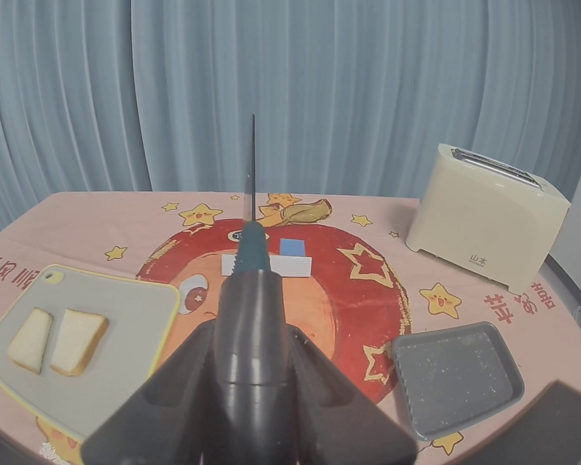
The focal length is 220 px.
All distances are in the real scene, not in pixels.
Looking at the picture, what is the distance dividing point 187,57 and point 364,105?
74.7 cm

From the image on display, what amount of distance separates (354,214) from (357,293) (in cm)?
20.2

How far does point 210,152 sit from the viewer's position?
0.922 meters

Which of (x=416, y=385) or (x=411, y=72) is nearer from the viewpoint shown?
(x=416, y=385)

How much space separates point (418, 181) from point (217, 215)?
1.053 m

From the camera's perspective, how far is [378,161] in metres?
0.982

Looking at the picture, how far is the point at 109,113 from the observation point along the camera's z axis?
2.286 ft

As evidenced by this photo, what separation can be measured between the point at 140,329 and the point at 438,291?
0.380m

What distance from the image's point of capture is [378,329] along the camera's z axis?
0.239 metres

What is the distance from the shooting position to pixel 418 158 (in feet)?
3.233

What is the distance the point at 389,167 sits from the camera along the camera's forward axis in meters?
1.017

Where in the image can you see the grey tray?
[457, 374]

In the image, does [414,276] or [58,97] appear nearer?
[414,276]

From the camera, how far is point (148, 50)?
1.903ft

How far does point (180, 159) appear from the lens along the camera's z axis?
876mm

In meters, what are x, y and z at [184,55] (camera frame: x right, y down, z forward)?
(-0.385, -0.679, 0.624)

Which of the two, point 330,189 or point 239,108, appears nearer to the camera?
point 239,108

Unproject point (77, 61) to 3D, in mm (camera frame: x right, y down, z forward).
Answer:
(-930, -766, 527)
